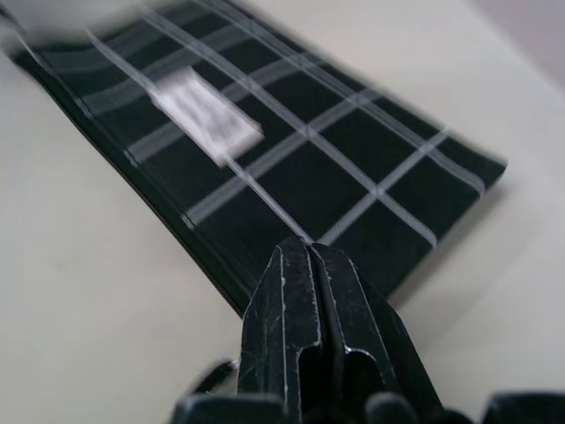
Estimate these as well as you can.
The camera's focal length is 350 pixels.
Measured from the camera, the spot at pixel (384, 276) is 5 in away.
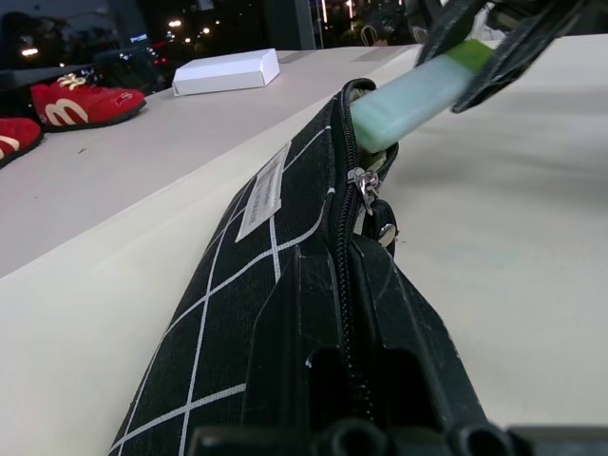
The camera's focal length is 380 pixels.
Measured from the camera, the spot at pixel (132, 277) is 10 in away.
